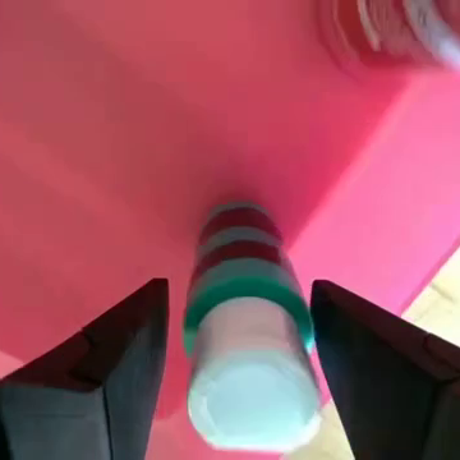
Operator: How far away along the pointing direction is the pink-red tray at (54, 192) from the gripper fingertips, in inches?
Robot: 2.8 in
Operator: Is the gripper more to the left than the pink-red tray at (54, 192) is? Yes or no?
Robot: no
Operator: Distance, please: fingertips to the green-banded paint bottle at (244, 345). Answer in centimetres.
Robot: 3.4 cm
